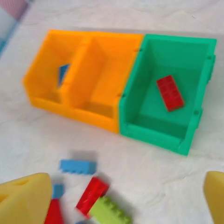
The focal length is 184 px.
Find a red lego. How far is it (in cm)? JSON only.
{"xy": [170, 93], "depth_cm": 33.5}
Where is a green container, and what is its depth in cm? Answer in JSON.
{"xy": [155, 135], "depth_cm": 29.7}
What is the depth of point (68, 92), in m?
0.353
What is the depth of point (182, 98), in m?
0.343
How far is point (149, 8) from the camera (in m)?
0.453
